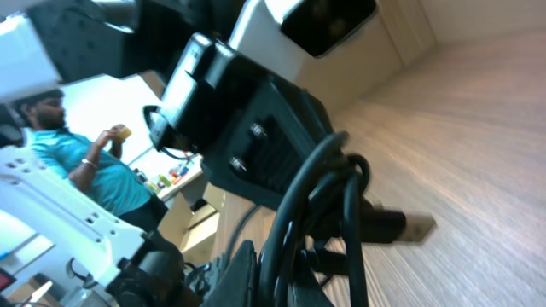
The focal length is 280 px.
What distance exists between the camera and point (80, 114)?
2266 millimetres

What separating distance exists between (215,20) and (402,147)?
0.414 meters

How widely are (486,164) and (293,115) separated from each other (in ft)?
1.128

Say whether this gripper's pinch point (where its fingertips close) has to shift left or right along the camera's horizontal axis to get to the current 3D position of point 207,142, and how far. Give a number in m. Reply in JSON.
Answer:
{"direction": "left", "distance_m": 0.033}

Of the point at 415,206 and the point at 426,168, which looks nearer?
the point at 415,206

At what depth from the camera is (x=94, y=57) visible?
196 mm

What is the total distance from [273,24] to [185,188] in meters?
2.169

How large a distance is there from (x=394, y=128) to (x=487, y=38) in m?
0.332

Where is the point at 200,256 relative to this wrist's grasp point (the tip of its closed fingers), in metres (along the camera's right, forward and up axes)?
(-0.391, 1.441, -0.543)

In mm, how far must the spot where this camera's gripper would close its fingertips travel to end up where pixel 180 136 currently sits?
79

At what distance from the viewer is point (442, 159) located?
0.402m

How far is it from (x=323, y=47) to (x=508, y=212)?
27.7cm

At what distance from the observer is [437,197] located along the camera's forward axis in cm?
35.2

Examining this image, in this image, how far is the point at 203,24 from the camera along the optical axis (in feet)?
0.620

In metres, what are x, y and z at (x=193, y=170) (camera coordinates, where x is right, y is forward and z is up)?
(-0.613, 2.201, -0.139)

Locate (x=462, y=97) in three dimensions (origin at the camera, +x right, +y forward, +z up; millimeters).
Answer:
(351, 500, 100)

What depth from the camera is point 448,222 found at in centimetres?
31.3

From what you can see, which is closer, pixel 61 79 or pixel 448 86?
pixel 61 79

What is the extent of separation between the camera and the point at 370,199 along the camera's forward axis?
0.429 meters

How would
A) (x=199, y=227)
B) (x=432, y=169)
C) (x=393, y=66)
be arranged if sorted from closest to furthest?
(x=432, y=169), (x=393, y=66), (x=199, y=227)

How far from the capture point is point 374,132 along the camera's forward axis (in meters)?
0.605

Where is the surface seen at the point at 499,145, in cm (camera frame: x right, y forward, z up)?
(29.9, 35.7, 0.9)

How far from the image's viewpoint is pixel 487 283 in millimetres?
240

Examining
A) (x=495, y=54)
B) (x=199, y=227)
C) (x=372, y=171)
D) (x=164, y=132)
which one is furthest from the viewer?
(x=199, y=227)

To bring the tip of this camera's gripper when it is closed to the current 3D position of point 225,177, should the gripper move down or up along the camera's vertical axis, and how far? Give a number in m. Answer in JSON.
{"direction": "up", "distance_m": 0.022}

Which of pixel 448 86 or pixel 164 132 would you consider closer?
pixel 164 132

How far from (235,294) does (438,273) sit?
290mm
